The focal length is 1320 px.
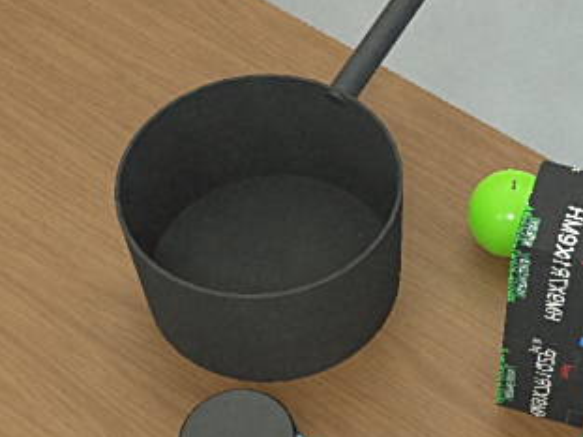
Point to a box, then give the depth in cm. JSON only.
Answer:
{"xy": [563, 289], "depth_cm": 80.2}

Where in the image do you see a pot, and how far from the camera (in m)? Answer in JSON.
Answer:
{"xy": [274, 209], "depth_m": 1.061}

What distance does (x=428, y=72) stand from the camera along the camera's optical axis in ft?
7.093

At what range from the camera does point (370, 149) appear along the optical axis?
99.7 cm

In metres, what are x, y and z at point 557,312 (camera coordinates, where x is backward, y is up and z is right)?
(-0.823, -0.059, 0.168)

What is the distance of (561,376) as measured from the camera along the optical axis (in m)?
0.880

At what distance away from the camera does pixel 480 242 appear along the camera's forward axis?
1003 millimetres

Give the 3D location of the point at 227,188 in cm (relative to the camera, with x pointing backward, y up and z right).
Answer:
(-107.7, 2.4, -5.0)

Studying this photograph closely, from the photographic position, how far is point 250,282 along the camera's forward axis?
102.0 centimetres

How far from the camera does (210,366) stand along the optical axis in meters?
0.972

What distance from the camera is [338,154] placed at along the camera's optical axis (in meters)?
1.038

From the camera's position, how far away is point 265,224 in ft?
3.453
